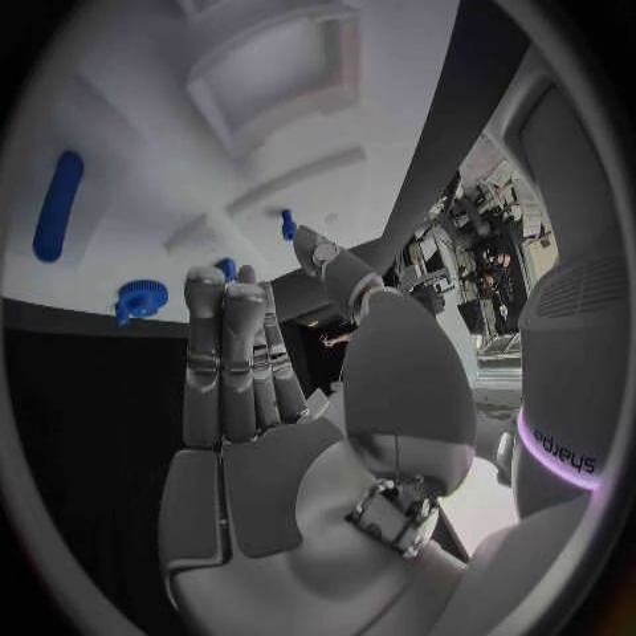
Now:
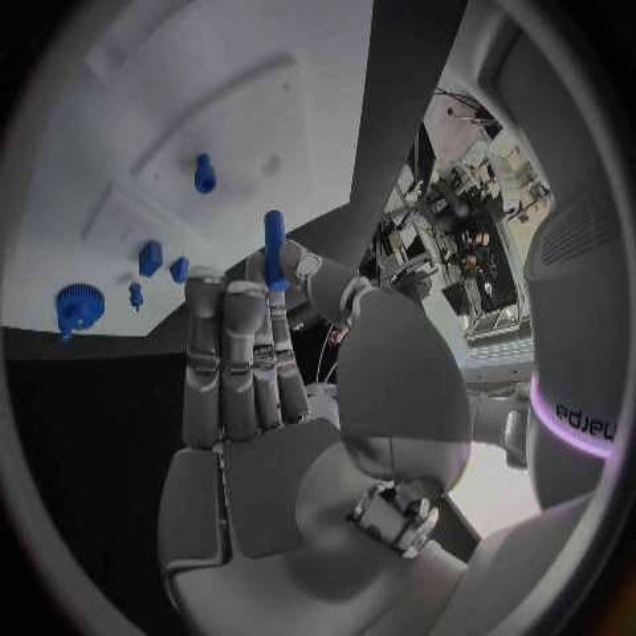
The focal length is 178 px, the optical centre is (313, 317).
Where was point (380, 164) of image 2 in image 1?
[411, 212]
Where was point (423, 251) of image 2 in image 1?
[442, 267]
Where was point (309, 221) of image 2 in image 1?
[347, 250]
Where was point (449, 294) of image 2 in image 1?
[465, 311]
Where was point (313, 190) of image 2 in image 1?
[356, 230]
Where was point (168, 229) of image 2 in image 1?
[242, 252]
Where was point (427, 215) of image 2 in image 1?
[448, 228]
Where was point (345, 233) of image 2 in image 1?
[373, 257]
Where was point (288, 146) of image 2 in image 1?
[346, 205]
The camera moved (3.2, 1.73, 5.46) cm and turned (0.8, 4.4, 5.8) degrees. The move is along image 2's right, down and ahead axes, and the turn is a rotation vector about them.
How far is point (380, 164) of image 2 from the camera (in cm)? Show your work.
In image 1: (411, 212)
Lens distortion: too large to triangulate
Depth ≈ 18.5 cm
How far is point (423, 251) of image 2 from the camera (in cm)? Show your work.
In image 1: (442, 267)
Lens distortion: too large to triangulate
Depth ≈ 126.7 cm
